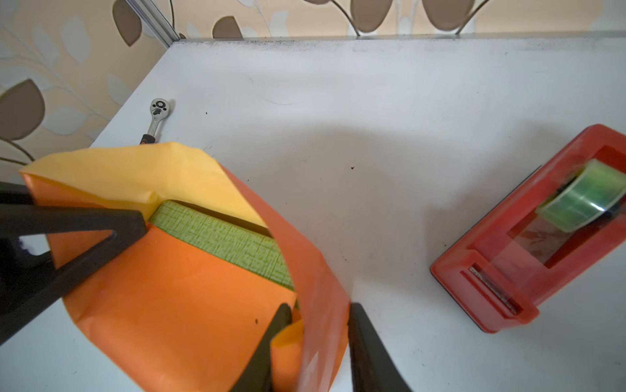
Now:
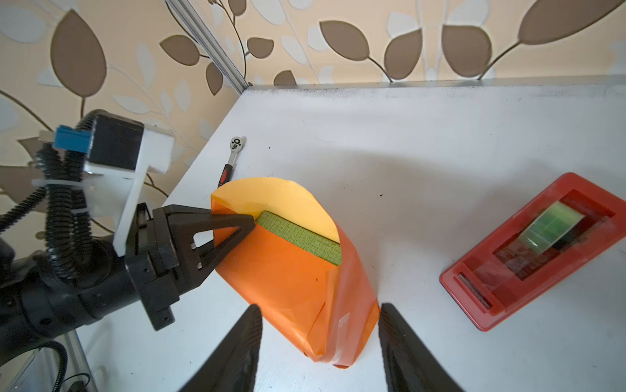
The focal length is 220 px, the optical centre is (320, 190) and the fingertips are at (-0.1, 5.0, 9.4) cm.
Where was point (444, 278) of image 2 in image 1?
[438, 269]
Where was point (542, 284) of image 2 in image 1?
[575, 271]
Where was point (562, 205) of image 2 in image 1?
[602, 164]
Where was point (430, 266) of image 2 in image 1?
[417, 254]
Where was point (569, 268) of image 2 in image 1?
[609, 247]
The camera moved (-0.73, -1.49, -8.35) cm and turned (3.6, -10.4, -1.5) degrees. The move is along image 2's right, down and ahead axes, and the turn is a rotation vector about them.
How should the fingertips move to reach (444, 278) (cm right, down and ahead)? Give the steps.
Match in image 1: (438, 269)
Lens distortion: small
Corrected for the turn = (438, 269) rotated by (-3.6, 10.4, 1.5) degrees = (497, 301)
Parallax in x = 497 - 444 = 53 px
Pixels from centre = 497 - 320 = 177 px
Depth = (focal length * move right - pixels from centre * move ahead) / parallax = (220 * (-0.73) - 177 * (-8.35)) / 53 = (-160.6 - (-1477.95)) / 53 = 1317.35 / 53 = 24.9 cm
Right of the camera: about 14.0 cm
Down from the camera: about 9.3 cm
Offset = (right, down, depth) - fingertips = (14.0, 9.3, 24.9) - (-0.1, 5.0, 9.4) = (14.1, 4.3, 15.5) cm
Is that point where the fingertips would close? no
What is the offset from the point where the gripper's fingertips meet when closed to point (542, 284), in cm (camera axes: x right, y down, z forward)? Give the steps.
Match in image 1: (575, 271)
Lens distortion: small
Corrected for the turn = (575, 271) rotated by (-3.6, 10.4, 1.5) degrees = (704, 324)
Parallax in x = 704 - 542 = 162 px
Pixels from centre = 704 - 320 = 384 px
Depth = (focal length * move right - pixels from centre * move ahead) / parallax = (220 * (-0.73) - 384 * (-8.35)) / 162 = (-160.6 - (-3206.4)) / 162 = 3045.8 / 162 = 18.8 cm
Right of the camera: about 19.0 cm
Down from the camera: about 7.5 cm
Offset = (right, down, depth) - fingertips = (19.0, 7.5, 18.8) - (-0.1, 5.0, 9.4) = (19.1, 2.5, 9.4) cm
Is that point where the fingertips would close? no
